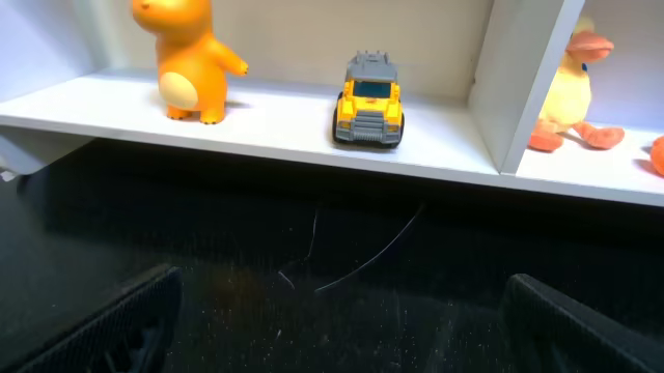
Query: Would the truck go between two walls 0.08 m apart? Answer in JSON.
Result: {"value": true}
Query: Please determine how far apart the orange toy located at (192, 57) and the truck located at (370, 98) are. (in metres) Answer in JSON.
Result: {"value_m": 0.168}
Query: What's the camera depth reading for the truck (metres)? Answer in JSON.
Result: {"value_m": 0.289}
